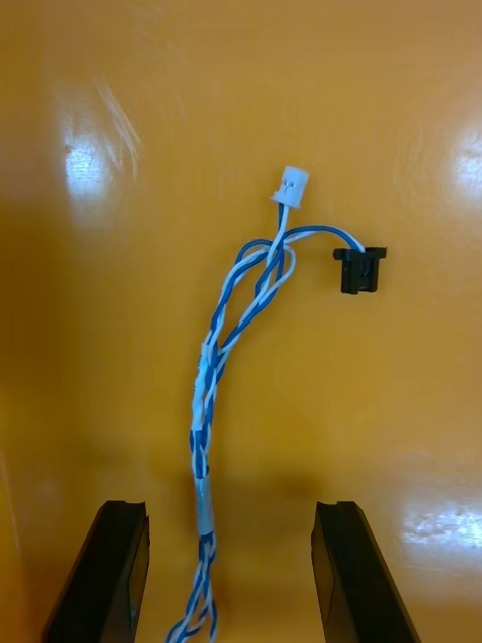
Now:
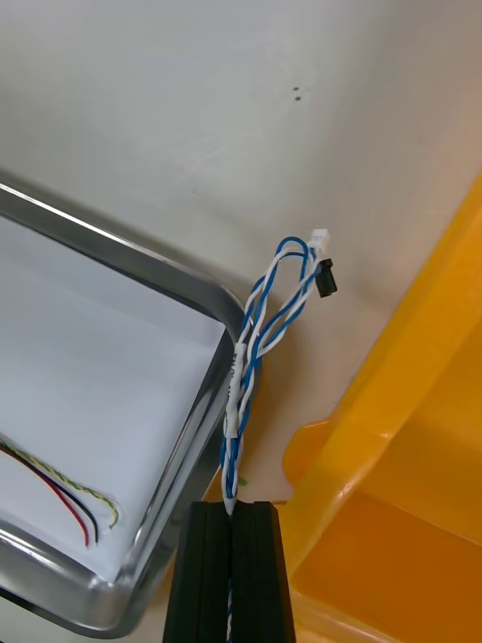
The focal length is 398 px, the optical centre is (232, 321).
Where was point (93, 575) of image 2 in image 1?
out of view
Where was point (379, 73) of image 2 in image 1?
out of view
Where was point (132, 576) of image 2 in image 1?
out of view
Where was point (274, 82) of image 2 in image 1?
out of view
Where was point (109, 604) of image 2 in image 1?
out of view
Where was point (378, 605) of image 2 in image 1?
out of view
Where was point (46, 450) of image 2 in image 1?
out of view
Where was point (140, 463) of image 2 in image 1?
out of view
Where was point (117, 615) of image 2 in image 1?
out of view
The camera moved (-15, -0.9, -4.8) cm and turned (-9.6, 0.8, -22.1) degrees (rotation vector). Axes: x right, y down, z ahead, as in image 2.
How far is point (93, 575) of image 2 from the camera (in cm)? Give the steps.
Same point in image 1: out of view, so can't triangulate
Depth by eye ≈ 26.7 cm
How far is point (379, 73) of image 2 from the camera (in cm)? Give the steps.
Same point in image 1: out of view, so can't triangulate
Depth by eye ≈ 14.3 cm
